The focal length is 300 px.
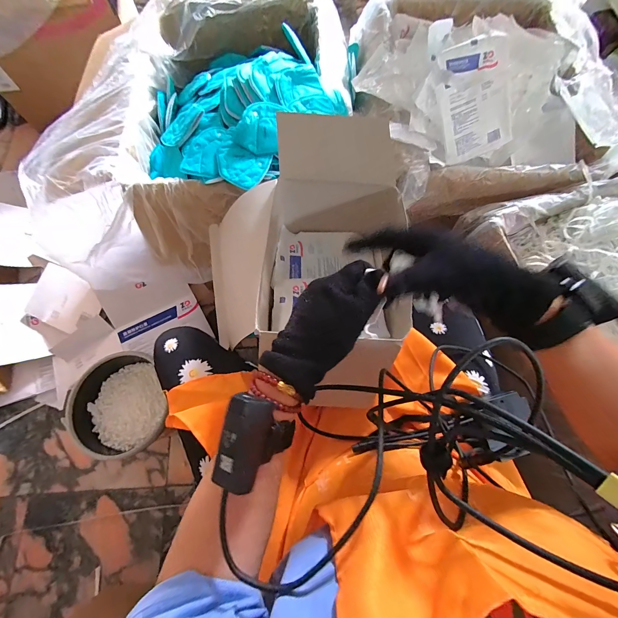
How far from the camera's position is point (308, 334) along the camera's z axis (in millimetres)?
281

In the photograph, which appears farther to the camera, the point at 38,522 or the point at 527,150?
the point at 38,522

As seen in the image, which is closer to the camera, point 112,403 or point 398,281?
point 398,281

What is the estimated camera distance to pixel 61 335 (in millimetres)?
916

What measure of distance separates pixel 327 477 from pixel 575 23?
1.068m

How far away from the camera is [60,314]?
937 millimetres

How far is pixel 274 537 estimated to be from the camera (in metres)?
0.361

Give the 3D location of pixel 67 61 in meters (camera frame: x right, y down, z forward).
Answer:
(-0.880, -0.901, 1.107)

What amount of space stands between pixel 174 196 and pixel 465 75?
1.861ft

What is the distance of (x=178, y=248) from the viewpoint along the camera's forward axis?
65.6cm

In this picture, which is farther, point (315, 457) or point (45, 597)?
point (45, 597)

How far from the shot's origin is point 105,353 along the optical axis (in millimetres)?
924

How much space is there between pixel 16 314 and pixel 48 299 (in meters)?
0.135

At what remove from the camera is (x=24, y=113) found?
118.0 centimetres

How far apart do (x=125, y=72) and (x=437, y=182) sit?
0.701 m

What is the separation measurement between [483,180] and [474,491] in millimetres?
535

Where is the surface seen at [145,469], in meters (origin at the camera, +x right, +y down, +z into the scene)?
(-0.479, 0.469, 0.888)

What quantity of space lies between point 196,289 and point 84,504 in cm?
68.2

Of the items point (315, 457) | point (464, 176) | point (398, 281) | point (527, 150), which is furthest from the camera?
point (527, 150)

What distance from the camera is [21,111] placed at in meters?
1.174

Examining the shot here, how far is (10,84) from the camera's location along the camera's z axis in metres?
1.088

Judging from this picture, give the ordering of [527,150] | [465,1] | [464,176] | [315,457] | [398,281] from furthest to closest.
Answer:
[465,1] > [527,150] > [464,176] > [315,457] > [398,281]

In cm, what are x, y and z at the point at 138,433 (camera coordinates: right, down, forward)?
(-41.1, 29.9, 72.9)
